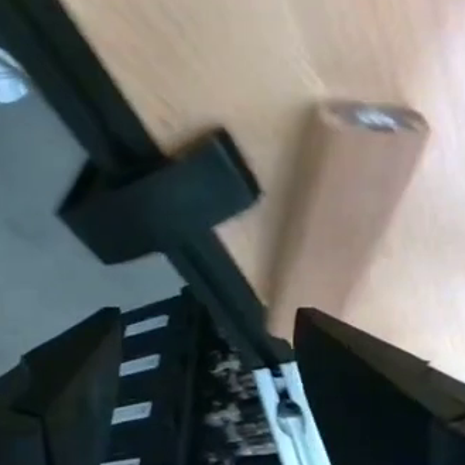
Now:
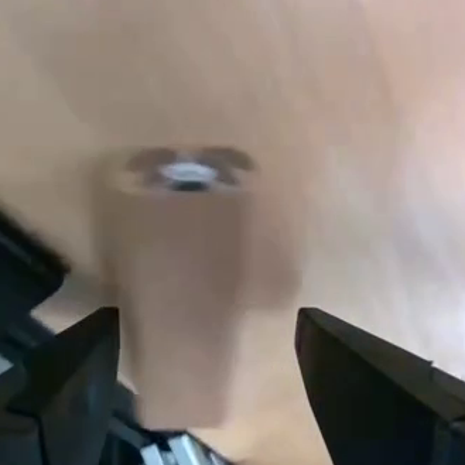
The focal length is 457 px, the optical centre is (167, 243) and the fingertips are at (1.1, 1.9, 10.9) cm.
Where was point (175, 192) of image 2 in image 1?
[370, 131]
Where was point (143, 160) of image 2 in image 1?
[348, 105]
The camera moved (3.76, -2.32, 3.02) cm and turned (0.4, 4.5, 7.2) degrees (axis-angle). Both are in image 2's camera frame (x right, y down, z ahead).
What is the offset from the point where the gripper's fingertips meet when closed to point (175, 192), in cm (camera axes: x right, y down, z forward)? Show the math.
In image 1: (370, 131)
Lens distortion: small
With the camera's turn undone = (370, 131) rotated by (-0.4, -4.5, -7.2) degrees = (313, 116)
Disparity in x = 313 - 175 = 138 px
Pixels from centre = 313 - 167 = 146 px
Depth = (focal length × move right - pixels from centre × move ahead) / disparity = (457 × 3.76 - 146 × 3.02) / 138 = (1718.32 - 440.92) / 138 = 1277.4 / 138 = 9.3 cm
Right of the camera = (x - centre x) × depth / focal length = (175 - 167) × 9.3 / 457 = 0.2 cm
Down from the camera = (y - centre y) × depth / focal length = (192 - 243) × 9.3 / 457 = -1.0 cm
Offset = (right, down, depth) - fingertips = (0.2, -1.0, 9.3) - (1.1, 1.9, 10.9) = (-0.9, -2.9, -1.6) cm
Between the fingers? no
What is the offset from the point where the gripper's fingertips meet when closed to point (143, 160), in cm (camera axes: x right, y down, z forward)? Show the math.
In image 1: (348, 105)
Lens distortion: small
With the camera's turn undone = (348, 105) rotated by (-0.4, -4.5, -7.2) degrees = (290, 93)
Disparity in x = 290 - 143 = 147 px
Pixels from centre = 290 - 167 = 123 px
Depth = (focal length × move right - pixels from centre × move ahead) / disparity = (457 × 3.76 - 123 × 3.02) / 147 = (1718.32 - 371.46) / 147 = 1346.86 / 147 = 9.2 cm
Right of the camera = (x - centre x) × depth / focal length = (143 - 167) × 9.2 / 457 = -0.5 cm
Down from the camera = (y - centre y) × depth / focal length = (160 - 243) × 9.2 / 457 = -1.7 cm
Offset = (right, down, depth) - fingertips = (-0.5, -1.7, 9.2) - (1.1, 1.9, 10.9) = (-1.6, -3.6, -1.7) cm
Between the fingers? no
